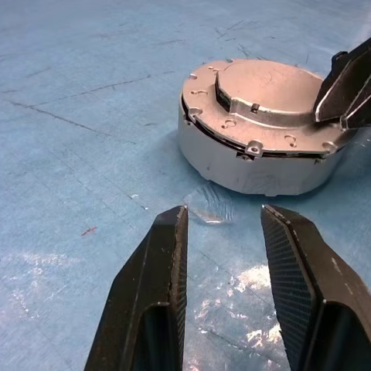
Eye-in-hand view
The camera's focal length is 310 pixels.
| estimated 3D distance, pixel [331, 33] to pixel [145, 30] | 22 cm |
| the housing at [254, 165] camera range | 14 cm |
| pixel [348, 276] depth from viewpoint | 6 cm |
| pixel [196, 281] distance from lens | 13 cm |
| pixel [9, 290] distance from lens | 12 cm |
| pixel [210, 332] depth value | 12 cm |
